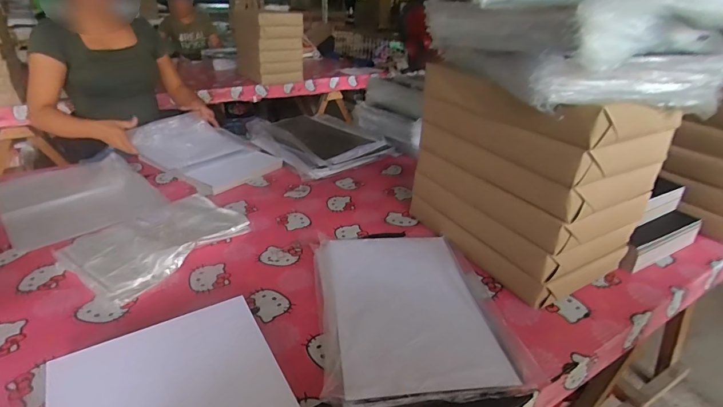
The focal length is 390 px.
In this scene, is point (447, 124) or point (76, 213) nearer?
point (447, 124)

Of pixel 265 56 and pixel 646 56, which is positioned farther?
pixel 265 56

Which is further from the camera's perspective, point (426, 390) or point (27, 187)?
point (27, 187)

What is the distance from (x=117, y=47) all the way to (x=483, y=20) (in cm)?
129.9

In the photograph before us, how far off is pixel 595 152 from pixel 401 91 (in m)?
0.897

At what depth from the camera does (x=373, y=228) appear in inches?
37.86

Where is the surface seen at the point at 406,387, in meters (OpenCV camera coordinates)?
(0.065, 0.263, 0.562)

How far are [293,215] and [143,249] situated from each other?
0.342m

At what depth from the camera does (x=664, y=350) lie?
165.7 centimetres

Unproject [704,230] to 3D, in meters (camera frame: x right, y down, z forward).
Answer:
(0.905, 0.072, 1.038)

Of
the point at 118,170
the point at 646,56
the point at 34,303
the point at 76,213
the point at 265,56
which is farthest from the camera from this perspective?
the point at 265,56

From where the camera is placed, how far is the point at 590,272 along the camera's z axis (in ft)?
2.769

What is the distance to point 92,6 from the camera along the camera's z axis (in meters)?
1.257

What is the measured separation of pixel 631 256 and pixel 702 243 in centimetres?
31.4

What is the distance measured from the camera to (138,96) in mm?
1482

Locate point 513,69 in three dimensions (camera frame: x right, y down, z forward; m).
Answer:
(0.240, -0.211, 0.621)

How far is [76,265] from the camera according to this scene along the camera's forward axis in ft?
2.538

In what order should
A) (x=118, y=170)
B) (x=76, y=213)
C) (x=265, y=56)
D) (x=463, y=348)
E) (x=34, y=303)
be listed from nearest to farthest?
(x=463, y=348) < (x=34, y=303) < (x=76, y=213) < (x=118, y=170) < (x=265, y=56)

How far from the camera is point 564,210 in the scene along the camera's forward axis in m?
0.645

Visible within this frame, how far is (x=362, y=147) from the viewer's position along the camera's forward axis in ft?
4.325

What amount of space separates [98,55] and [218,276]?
3.395 ft

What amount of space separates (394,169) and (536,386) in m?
0.842

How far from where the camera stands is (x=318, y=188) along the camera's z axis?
1126 millimetres
